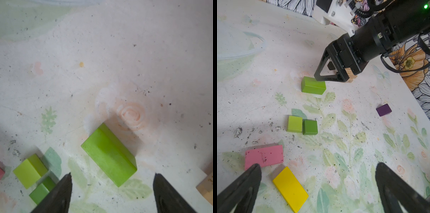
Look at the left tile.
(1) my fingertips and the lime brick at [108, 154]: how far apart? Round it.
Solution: 0.03 meters.
